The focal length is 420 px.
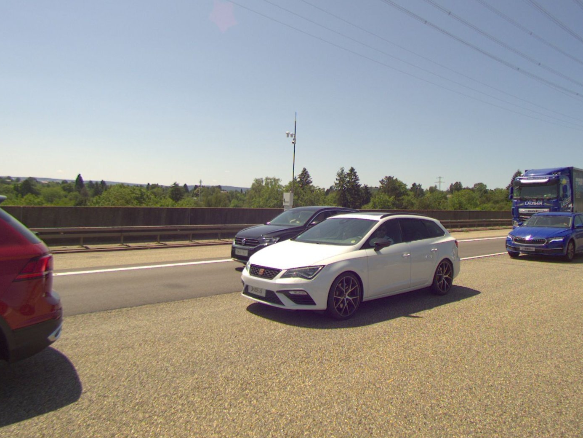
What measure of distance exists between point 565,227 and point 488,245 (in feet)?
14.9

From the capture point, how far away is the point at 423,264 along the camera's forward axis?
6912 millimetres

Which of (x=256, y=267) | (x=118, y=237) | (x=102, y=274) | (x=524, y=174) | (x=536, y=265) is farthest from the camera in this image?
(x=524, y=174)

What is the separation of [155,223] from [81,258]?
15.9 feet

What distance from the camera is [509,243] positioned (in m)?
13.5

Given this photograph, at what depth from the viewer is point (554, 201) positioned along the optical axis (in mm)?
22347

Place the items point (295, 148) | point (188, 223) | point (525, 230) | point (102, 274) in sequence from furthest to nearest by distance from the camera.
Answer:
point (295, 148) → point (188, 223) → point (525, 230) → point (102, 274)

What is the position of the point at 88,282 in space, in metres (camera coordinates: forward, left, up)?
(8.07, 3.90, -1.17)

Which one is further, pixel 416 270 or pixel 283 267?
pixel 416 270

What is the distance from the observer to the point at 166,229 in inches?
619

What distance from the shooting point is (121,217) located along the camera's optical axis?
51.9 ft

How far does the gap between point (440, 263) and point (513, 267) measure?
15.5 ft

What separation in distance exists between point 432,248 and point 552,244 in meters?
7.41

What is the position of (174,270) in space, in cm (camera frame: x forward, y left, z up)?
(976, 272, -116)

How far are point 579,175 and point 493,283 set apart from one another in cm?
2005

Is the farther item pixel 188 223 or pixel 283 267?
pixel 188 223

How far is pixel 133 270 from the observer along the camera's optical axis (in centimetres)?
988

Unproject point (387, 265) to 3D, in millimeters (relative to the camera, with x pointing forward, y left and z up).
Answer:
(6285, -1440, -674)

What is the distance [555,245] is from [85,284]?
1246 cm

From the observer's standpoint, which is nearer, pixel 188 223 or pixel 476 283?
pixel 476 283

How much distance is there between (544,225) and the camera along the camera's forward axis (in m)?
13.2

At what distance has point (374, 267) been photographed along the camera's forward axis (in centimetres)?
609

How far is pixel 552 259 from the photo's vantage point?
41.6ft
